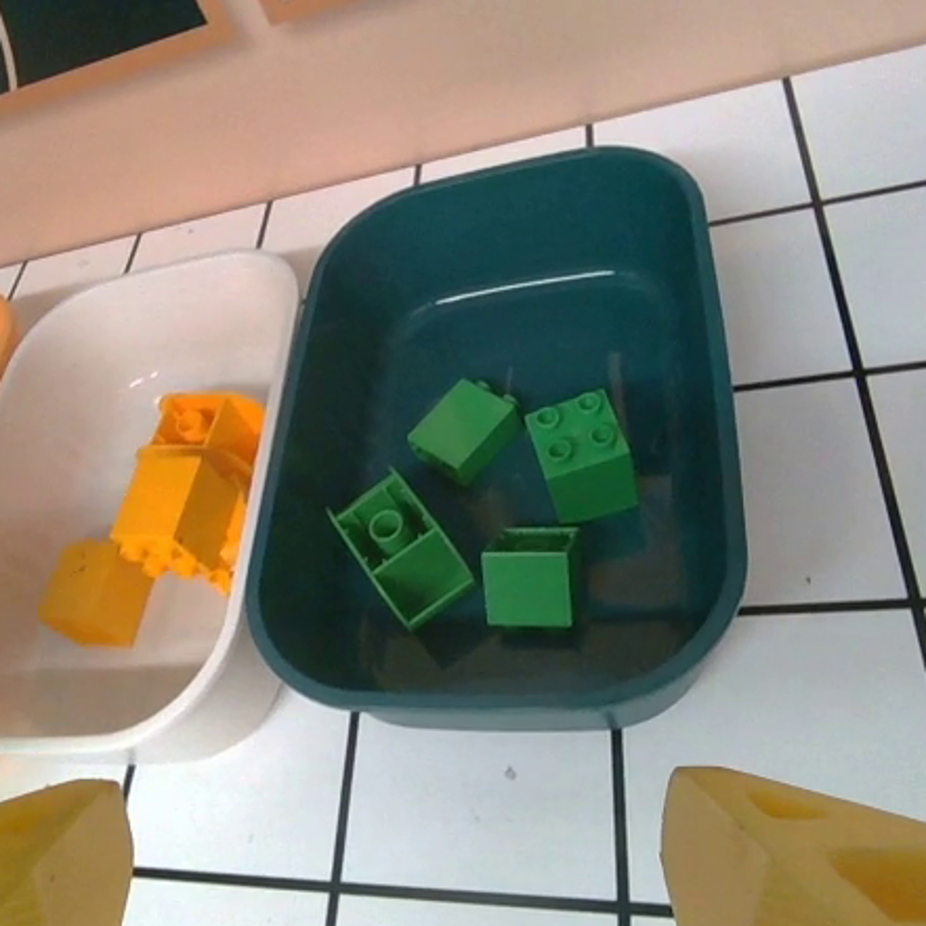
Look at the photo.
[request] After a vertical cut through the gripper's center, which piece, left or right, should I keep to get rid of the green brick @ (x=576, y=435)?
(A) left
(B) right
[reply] A
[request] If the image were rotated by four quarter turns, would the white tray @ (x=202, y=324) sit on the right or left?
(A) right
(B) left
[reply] B
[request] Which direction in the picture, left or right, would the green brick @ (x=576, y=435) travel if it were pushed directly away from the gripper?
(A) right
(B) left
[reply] A
